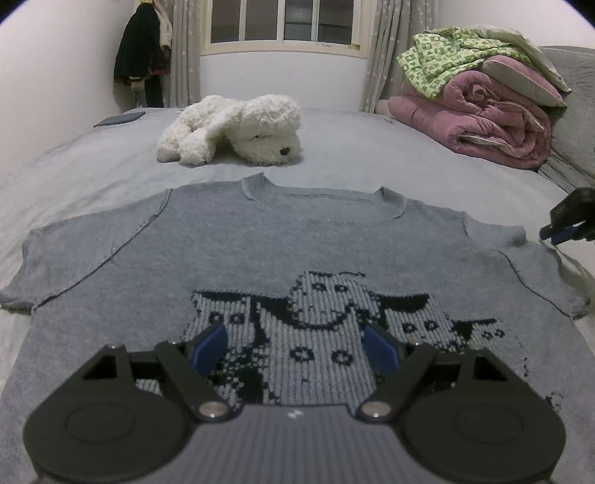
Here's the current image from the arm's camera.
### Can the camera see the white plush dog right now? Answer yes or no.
yes

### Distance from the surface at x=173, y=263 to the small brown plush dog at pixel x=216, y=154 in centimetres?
not in view

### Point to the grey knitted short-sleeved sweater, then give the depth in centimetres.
x=260, y=238, 23.8 cm

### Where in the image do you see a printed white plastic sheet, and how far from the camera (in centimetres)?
not found

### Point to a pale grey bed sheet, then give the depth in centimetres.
x=353, y=156, 49.5 cm

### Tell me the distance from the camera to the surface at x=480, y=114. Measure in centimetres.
65.2 cm

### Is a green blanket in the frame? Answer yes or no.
yes

